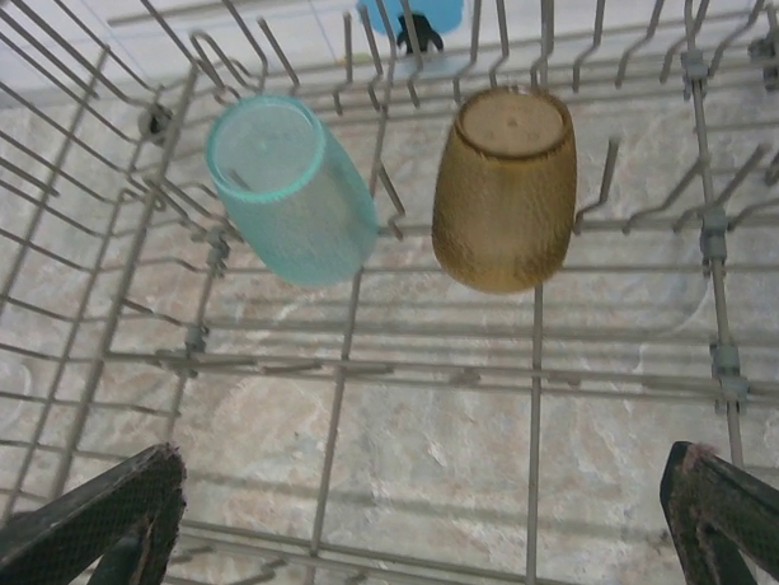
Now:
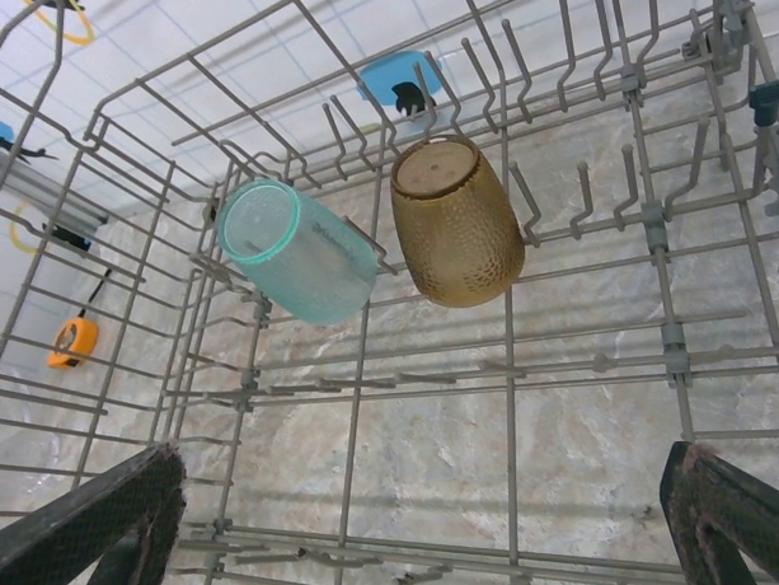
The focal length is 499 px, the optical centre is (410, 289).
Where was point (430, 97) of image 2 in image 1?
[439, 37]
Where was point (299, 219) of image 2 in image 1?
[322, 156]
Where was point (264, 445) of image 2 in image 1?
[204, 417]
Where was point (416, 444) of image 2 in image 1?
[401, 437]
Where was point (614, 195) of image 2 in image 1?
[648, 189]
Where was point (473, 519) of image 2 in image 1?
[465, 528]
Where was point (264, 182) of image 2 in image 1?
[274, 99]
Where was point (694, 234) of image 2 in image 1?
[733, 247]
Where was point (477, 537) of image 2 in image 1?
[468, 548]
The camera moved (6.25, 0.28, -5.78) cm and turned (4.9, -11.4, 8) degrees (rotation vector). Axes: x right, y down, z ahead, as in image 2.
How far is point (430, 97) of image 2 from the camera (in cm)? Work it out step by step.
In image 1: (439, 37)
Lens distortion: small
With the camera's turn undone = (439, 37) rotated by (-4.9, 11.4, -8) degrees = (505, 75)
Parallax in x = 505 - 430 = 75 px
Pixels from centre = 505 - 410 = 95 px
Depth = (focal length * move right - pixels from centre * move ahead) / parallax = (499 * 6.25 - 95 * (-5.78)) / 75 = (3118.75 - (-549.1)) / 75 = 3667.85 / 75 = 48.9 cm
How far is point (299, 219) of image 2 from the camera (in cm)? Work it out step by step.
In image 1: (322, 156)
Lens distortion: small
With the camera's turn undone = (322, 156) rotated by (-4.9, 11.4, -8) degrees = (409, 209)
Parallax in x = 409 - 299 = 110 px
Pixels from centre = 409 - 410 = -1 px
Depth = (focal length * move right - pixels from centre * move ahead) / parallax = (499 * 6.25 - (-1) * (-5.78)) / 110 = (3118.75 - 5.78) / 110 = 3112.97 / 110 = 28.3 cm
